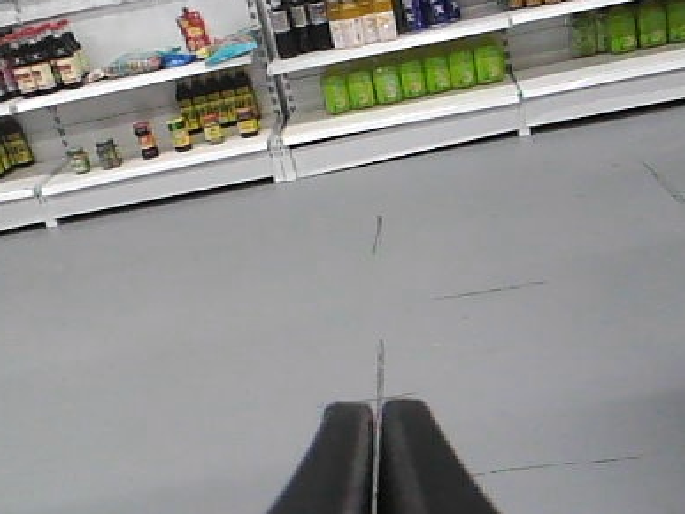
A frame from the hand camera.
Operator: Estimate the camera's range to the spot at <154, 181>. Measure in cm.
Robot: 334.7 cm
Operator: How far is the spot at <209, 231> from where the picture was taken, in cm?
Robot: 298.4 cm
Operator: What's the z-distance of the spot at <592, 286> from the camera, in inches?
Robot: 81.7 in
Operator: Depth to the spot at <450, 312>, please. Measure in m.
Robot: 2.112 m
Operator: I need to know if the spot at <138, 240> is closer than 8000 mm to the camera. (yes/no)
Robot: Yes
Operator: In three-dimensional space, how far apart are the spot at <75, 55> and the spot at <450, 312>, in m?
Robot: 1.958 m
